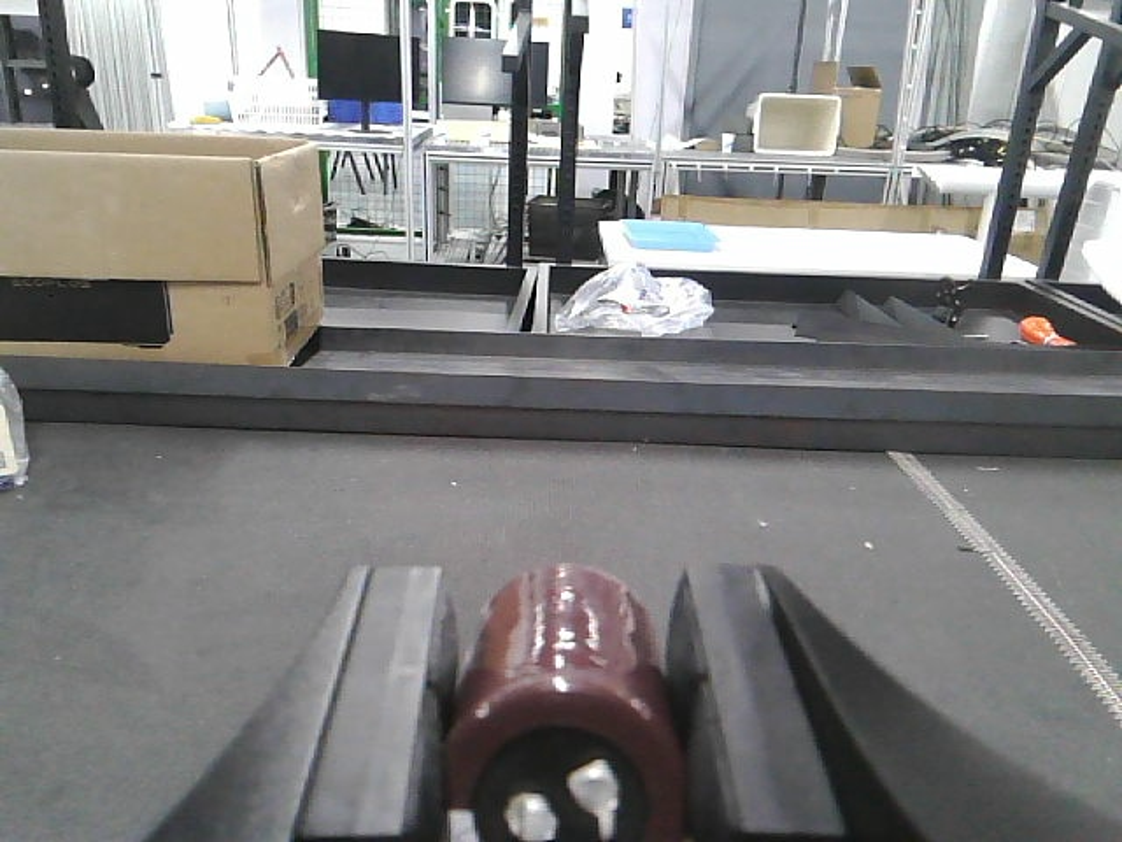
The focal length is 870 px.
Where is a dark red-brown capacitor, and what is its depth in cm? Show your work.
Position in the image: (565, 683)
Opposite edges: (456, 702), (667, 702)
Size in pixels = 667 - 456 = 211 px
Actual size ≈ 2.2 cm
Distance = focal length × actual size / size in pixels = 870 × 2.2 / 211 = 9.1 cm
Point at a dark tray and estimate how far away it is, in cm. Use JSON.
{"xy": [423, 304], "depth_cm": 168.7}
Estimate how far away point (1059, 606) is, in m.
0.692
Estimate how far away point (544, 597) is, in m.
0.107
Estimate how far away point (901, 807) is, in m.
0.066
